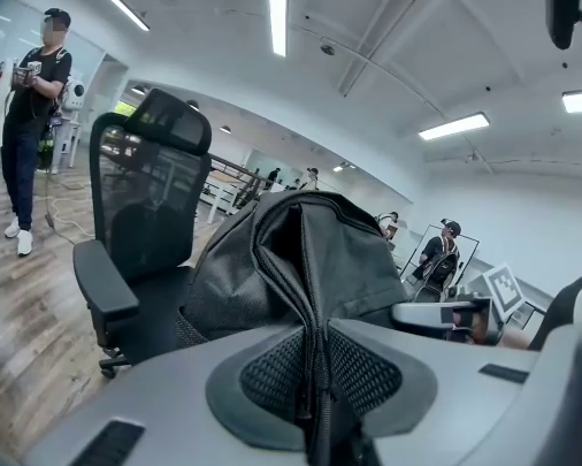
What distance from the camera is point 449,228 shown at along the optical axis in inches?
61.85

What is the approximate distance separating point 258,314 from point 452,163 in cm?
464.3

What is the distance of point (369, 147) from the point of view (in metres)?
3.311

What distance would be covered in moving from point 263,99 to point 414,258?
4.567 meters

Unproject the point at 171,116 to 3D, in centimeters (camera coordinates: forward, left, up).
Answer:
(53.0, 46.1, 43.5)

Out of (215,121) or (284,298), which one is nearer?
(284,298)

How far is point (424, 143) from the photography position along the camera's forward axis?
2.911 meters

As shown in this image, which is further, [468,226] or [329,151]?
[329,151]

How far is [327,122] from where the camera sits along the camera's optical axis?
318.7cm

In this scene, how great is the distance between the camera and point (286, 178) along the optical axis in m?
4.757

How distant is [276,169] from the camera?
15.227ft

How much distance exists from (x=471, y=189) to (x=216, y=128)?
245.90 inches

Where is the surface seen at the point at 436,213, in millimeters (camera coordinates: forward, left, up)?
(2981, -3125, 442)

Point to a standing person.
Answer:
[29, 105]

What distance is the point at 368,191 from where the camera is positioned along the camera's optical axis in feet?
15.544

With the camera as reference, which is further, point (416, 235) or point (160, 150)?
point (416, 235)

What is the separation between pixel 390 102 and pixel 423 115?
0.690 m

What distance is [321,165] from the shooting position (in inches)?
181.25
